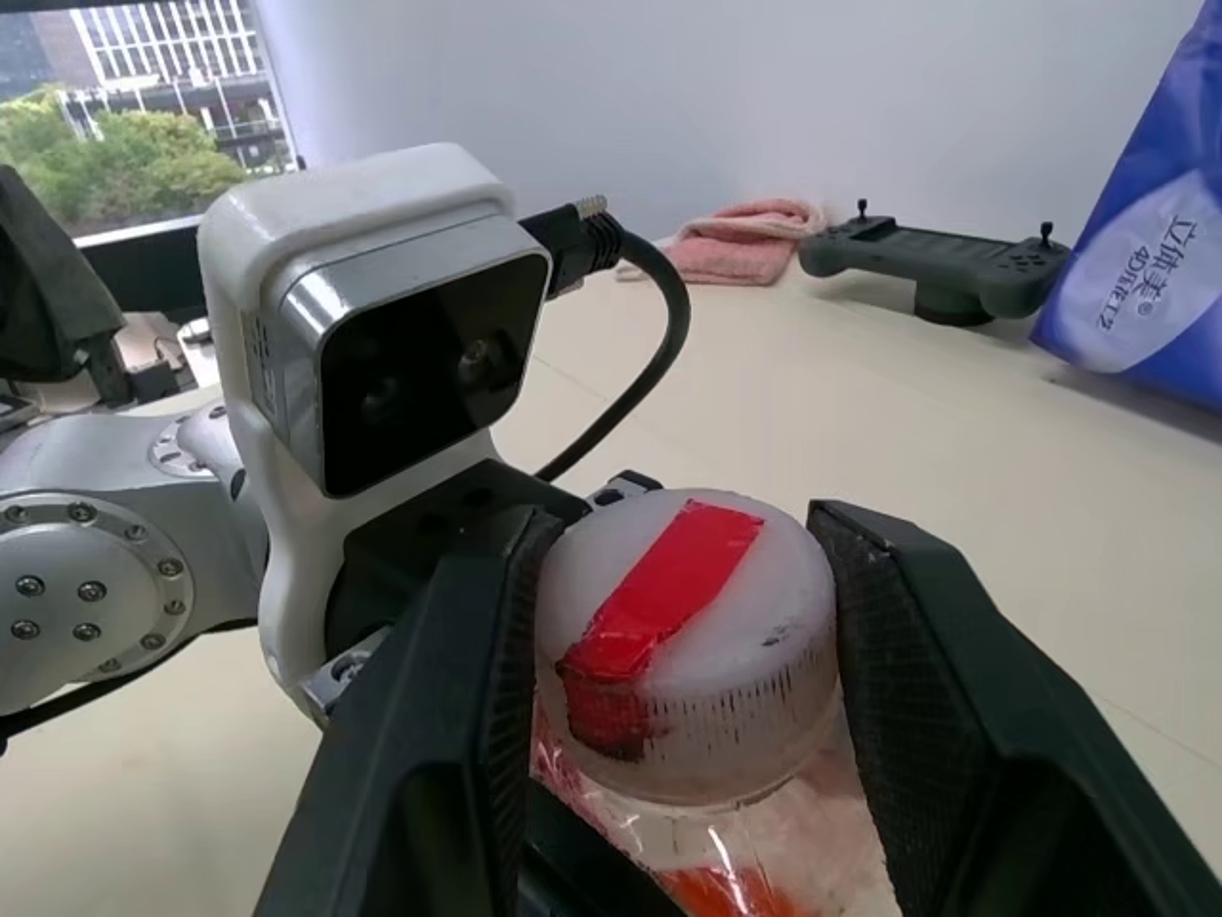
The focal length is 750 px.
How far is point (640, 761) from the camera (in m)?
0.08
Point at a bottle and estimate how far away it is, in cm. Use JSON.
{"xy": [694, 734], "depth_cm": 8.0}
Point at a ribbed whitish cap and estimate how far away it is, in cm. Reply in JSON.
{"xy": [684, 619], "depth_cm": 8.4}
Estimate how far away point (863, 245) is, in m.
0.62
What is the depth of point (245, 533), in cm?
17.6
